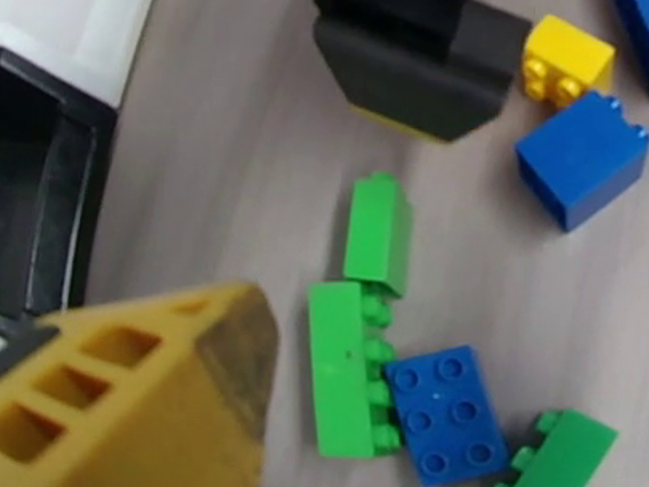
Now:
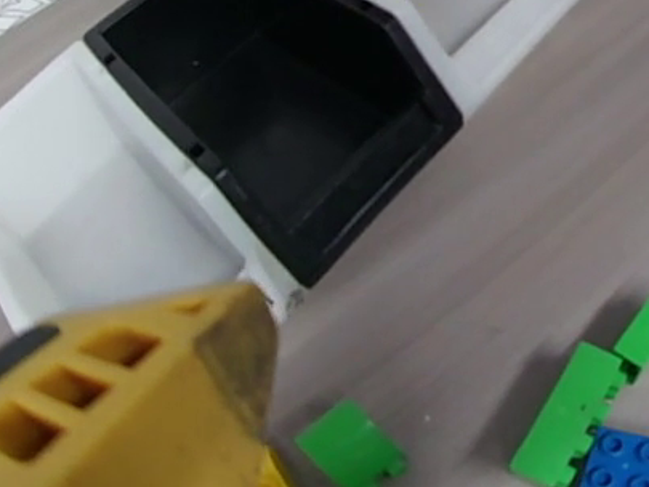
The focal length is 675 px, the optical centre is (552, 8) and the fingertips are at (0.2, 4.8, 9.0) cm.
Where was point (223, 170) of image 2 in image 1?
out of view
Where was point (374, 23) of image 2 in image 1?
out of view
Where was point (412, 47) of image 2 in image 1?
[32, 67]
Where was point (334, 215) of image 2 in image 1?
[50, 276]
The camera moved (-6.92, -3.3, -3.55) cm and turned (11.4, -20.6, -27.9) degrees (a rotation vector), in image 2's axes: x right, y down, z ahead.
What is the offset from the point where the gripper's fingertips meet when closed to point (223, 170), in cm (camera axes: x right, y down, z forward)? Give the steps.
Same point in image 1: out of view, so can't triangulate
Depth by eye ≈ 24.8 cm
Right of the camera ≈ -13.7 cm
Down from the camera ≈ 6.8 cm
Offset = (right, down, depth) - fingertips = (-13.7, 6.8, 24.8) - (0.2, 4.8, 9.0) = (-13.9, 2.0, 15.8) cm
If I closed now, would that point be between the fingertips? no
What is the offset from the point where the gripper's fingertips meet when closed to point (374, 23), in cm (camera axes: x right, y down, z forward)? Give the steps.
Same point in image 1: out of view, so can't triangulate
Depth by eye ≈ 31.8 cm
Right of the camera ≈ -8.6 cm
Down from the camera ≈ 0.7 cm
Offset = (right, down, depth) - fingertips = (-8.6, 0.7, 31.8) - (0.2, 4.8, 9.0) = (-8.8, -4.1, 22.8) cm
If I closed now, would that point be between the fingertips? no
